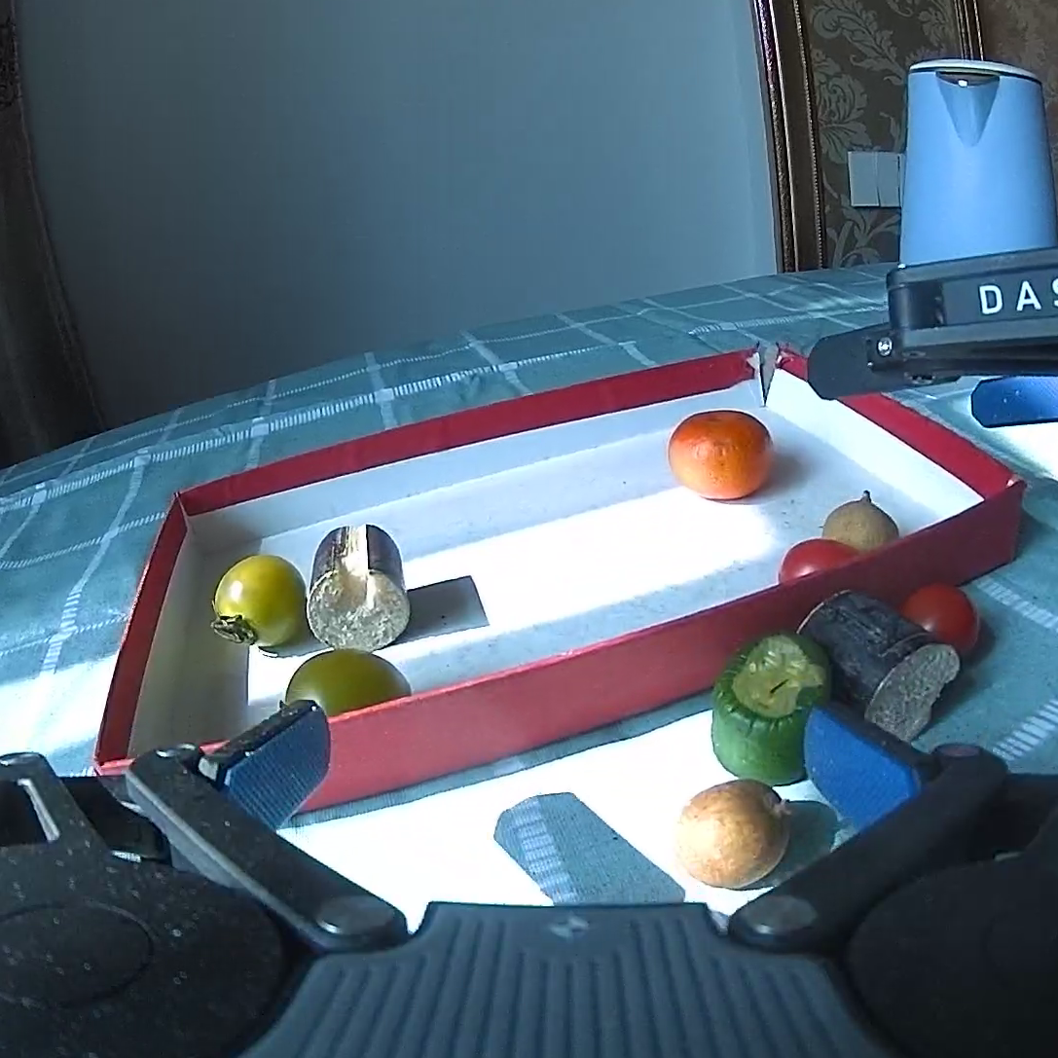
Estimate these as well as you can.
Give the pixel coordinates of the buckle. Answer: Not in this picture
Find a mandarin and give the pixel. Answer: 719,454
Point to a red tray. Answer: 588,687
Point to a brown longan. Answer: 733,833
